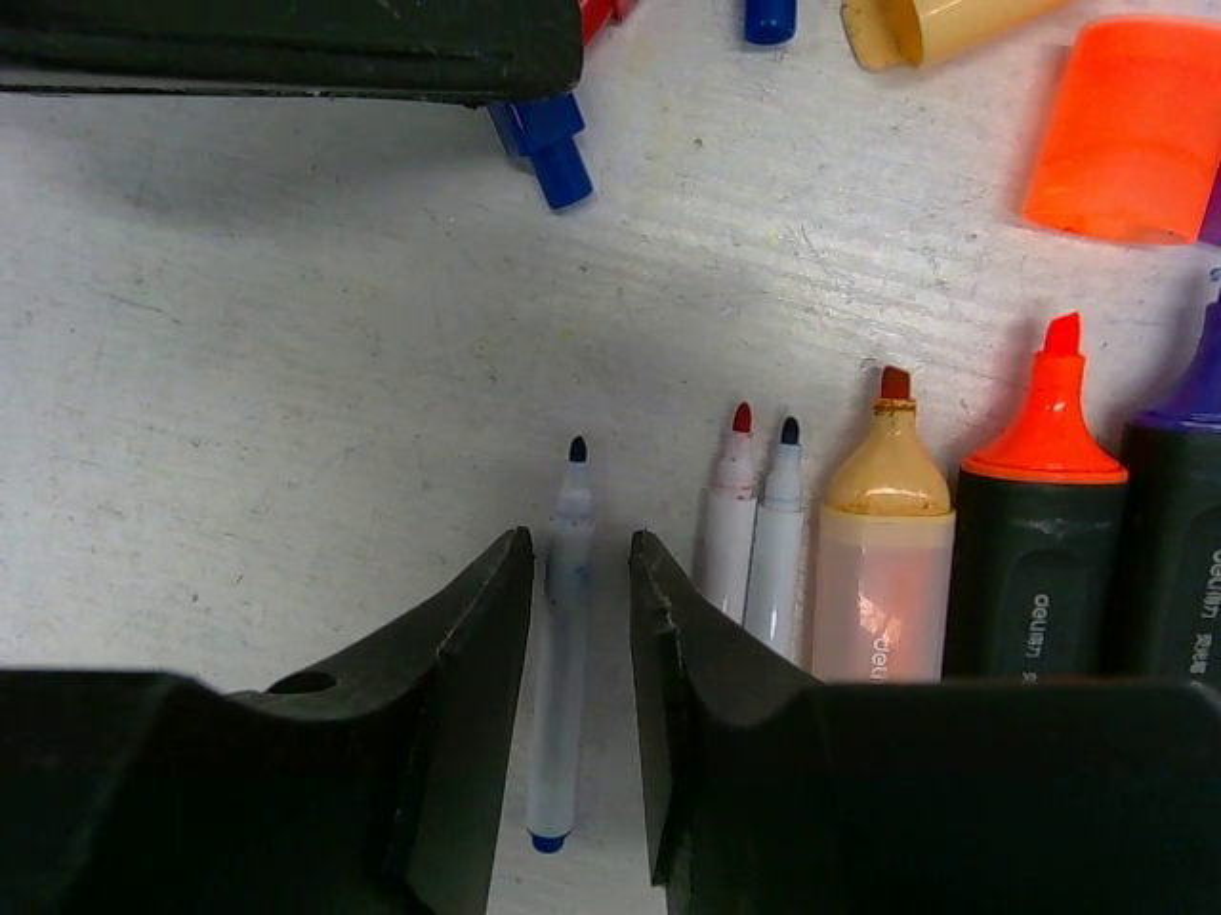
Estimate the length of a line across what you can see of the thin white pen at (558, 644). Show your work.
Actual span ≈ 1.1 cm
Edge pixels: (537, 643), (588, 646)
Apparent span = √((588 - 537)² + (646 - 643)²) = 51 px
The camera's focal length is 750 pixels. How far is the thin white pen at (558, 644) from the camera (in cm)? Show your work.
Depth = focal length · actual span / apparent span = 750 · 1.1 / 51 = 16.2 cm
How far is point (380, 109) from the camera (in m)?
0.140
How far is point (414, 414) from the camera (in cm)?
15.0
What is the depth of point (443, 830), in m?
0.076
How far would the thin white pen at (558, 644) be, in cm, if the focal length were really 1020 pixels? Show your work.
Depth = focal length · actual span / apparent span = 1020 · 1.1 / 51 = 22.0 cm
